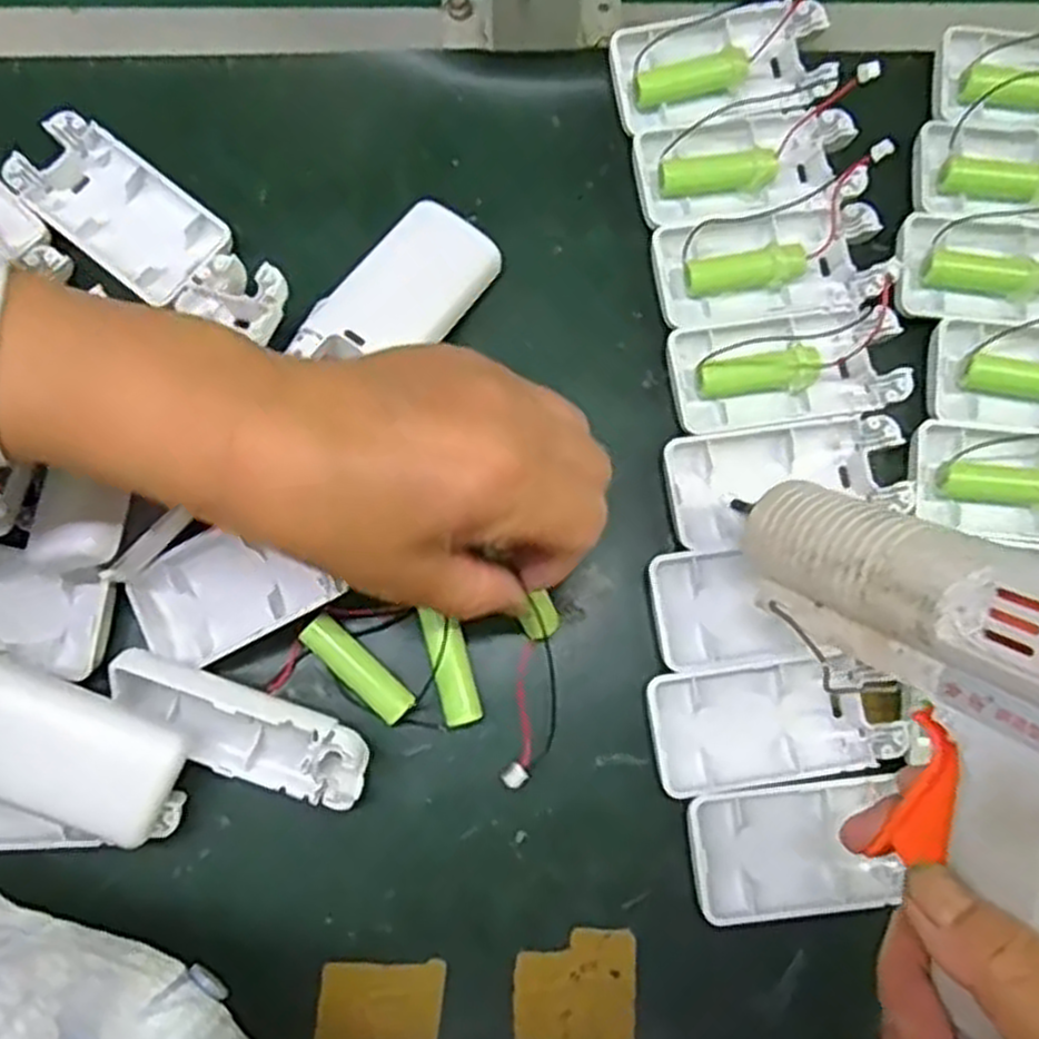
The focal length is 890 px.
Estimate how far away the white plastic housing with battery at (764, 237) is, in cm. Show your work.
Edges: (651, 260), (882, 229)
Physical size ≈ 9.8 cm
Apparent size = √((882 - 651)² + (260 - 229)²) = 233 px
Distance from the camera = focal length · physical size / apparent size = 890 · 9.8 / 233 = 37.4 cm
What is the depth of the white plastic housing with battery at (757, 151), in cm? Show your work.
Edges: (636, 183), (855, 132)
Physical size ≈ 9.8 cm
Apparent size = √((855 - 636)² + (183 - 132)²) = 225 px
Distance from the camera = focal length · physical size / apparent size = 890 · 9.8 / 225 = 38.8 cm
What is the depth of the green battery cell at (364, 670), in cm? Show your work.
Edges: (308, 623), (406, 714)
Physical size ≈ 5.1 cm
Apparent size = √((406 - 308)² + (714 - 623)²) = 134 px
Distance from the camera = focal length · physical size / apparent size = 890 · 5.1 / 134 = 33.9 cm
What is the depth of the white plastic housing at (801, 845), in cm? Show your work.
Edges: (696, 893), (902, 868)
Physical size ≈ 7.7 cm
Apparent size = √((902 - 696)² + (893 - 868)²) = 208 px
Distance from the camera = focal length · physical size / apparent size = 890 · 7.7 / 208 = 32.9 cm
